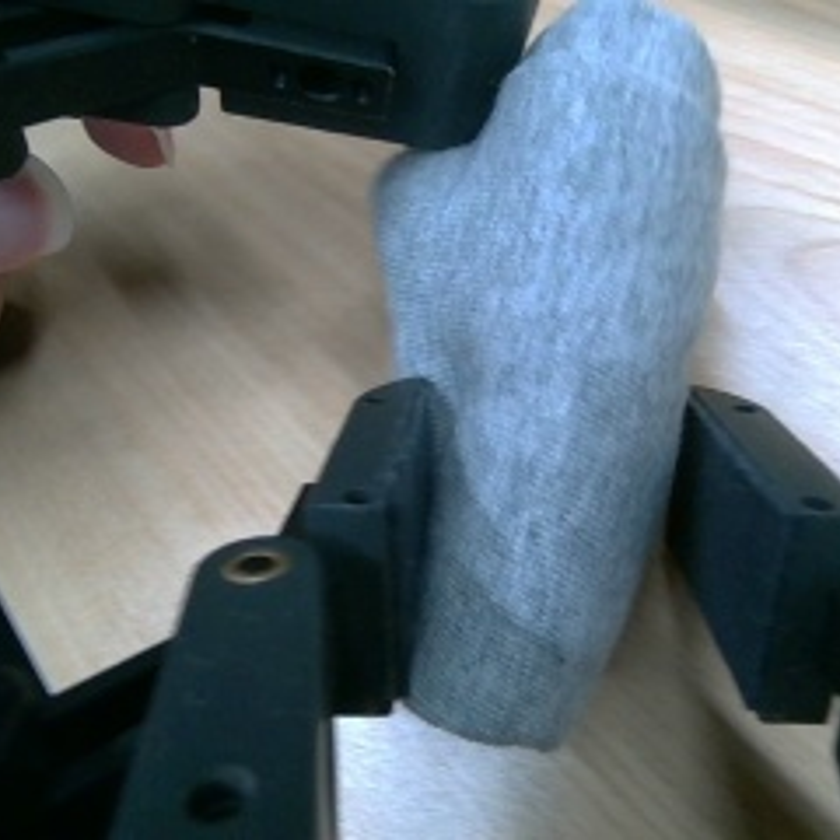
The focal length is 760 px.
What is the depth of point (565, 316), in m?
0.08
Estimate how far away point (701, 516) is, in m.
0.08
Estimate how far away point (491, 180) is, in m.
0.08
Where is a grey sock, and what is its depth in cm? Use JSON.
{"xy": [547, 222], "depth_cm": 7.8}
